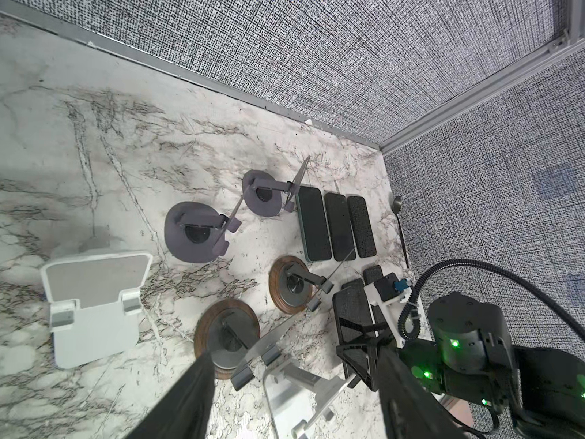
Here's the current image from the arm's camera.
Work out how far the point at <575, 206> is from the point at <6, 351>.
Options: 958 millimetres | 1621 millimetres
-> 958 millimetres
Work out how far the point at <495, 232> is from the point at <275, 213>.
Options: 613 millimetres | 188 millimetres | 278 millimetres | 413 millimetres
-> 613 millimetres
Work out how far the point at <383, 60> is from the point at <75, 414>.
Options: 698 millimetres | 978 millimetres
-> 698 millimetres
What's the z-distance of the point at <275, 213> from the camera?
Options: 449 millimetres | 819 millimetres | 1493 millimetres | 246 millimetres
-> 449 millimetres
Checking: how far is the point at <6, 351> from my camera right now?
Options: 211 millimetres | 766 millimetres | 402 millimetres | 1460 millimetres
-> 211 millimetres
